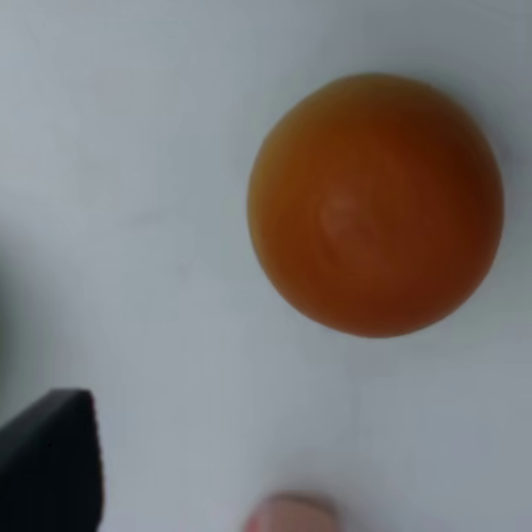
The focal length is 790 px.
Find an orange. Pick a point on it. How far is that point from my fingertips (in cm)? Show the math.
Where the fingertips would meet: pixel (375, 424), depth ≈ 12.0 cm
Orange: pixel (377, 202), depth ≈ 17.9 cm
Ahead = object depth - fingertip depth = 17.9 - 12.0 = 5.9 cm
Right of the fingertips ≈ 0.3 cm
Down from the fingertips ≈ -3.5 cm
Total distance = √(ahead² + right² + down²) = √(5.9² + 0.3² + (-3.5)²) = 6.9 cm
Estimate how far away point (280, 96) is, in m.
0.220
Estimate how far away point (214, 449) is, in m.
0.240
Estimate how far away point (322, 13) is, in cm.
21.6
